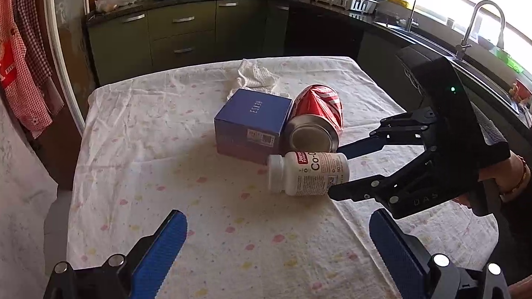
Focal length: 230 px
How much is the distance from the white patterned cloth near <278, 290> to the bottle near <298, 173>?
Approx. 11.3 centimeters
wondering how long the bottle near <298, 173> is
Approx. 8.3 centimeters
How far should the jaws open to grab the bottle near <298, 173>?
Approx. 4.3 centimeters
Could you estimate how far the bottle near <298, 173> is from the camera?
Approx. 21.7 centimeters
